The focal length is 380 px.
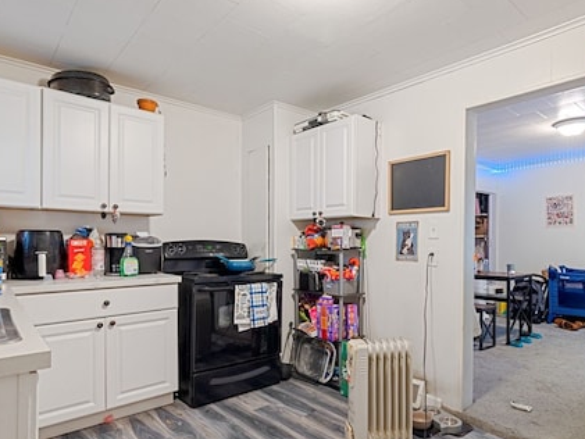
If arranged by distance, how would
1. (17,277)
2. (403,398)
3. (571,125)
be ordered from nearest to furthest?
(403,398) < (17,277) < (571,125)

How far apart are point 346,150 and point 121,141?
5.57 feet

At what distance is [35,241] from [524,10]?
3.22 metres

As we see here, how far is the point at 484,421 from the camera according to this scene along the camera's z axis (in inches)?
91.5

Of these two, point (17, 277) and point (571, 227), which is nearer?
point (17, 277)

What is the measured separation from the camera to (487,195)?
259 inches

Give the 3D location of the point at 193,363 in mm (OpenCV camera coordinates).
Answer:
(-701, 1043, 2700)

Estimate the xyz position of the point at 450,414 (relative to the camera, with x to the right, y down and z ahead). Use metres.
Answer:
(1.10, 1.36, 2.46)

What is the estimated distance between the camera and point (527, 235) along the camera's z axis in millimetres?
6274

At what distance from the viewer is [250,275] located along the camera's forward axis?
10.2ft

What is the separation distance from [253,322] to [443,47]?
7.79 ft

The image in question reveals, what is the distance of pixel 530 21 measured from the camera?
212 centimetres

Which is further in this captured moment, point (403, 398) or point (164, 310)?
point (164, 310)

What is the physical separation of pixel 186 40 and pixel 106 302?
1.73m

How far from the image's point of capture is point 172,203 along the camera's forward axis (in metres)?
3.46

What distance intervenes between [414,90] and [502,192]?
4.73m

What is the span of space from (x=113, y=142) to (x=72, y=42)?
2.13 ft

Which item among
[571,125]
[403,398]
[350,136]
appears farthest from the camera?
[571,125]

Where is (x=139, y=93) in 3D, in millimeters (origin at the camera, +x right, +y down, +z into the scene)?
(-1273, -1046, 3344)

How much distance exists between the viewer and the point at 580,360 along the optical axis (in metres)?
3.50

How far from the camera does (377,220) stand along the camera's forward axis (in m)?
3.18

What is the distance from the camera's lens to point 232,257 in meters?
3.49

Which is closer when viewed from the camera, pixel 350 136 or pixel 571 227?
pixel 350 136
